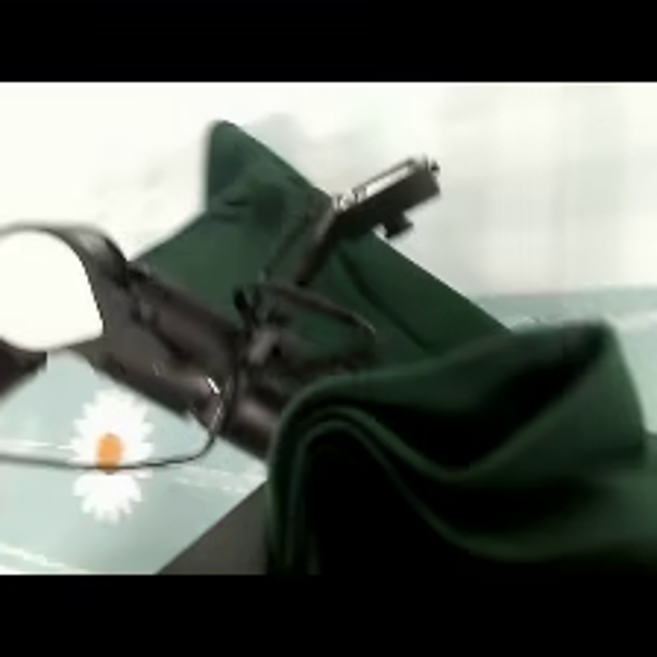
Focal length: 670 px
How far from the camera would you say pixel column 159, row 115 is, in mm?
665

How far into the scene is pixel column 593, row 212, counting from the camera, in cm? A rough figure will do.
39

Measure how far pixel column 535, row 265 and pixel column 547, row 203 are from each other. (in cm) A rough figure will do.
4

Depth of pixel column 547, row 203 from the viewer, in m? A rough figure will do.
0.41

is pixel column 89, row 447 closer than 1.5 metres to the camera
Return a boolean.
true

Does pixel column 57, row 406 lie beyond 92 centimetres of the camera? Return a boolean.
false

